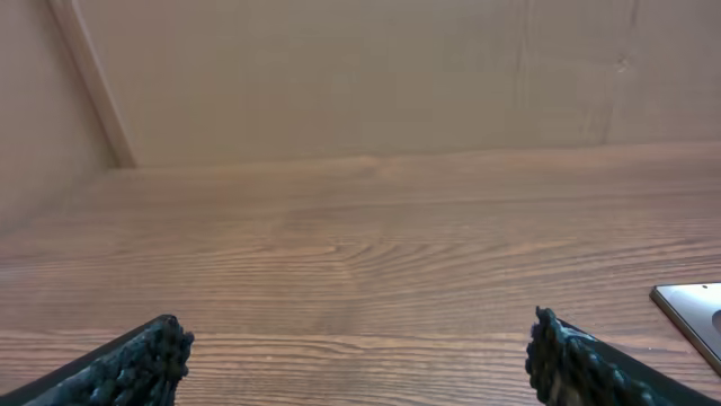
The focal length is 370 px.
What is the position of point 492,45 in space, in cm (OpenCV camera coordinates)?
(19.0, -22.9, 52.7)

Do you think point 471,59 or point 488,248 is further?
point 471,59

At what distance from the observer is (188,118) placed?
2.050ft

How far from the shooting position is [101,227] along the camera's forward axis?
50.4 cm

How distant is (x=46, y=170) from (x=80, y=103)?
139 millimetres

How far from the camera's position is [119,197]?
0.58 metres

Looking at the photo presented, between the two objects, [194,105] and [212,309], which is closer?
[212,309]

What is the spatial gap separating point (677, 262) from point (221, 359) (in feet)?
1.37

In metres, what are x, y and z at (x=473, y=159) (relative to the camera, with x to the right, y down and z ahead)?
(0.175, -0.069, 0.573)

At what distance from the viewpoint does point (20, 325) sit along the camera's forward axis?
353 mm

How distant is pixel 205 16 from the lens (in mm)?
542

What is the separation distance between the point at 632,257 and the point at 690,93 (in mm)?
361

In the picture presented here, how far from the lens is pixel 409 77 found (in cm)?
56.0

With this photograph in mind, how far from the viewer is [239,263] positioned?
1.327ft

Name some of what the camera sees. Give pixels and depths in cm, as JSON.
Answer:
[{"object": "phone", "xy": [693, 316], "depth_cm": 27.8}]

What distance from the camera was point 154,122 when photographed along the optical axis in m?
0.63

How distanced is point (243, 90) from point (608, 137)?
59.0cm

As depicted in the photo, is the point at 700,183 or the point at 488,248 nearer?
the point at 488,248
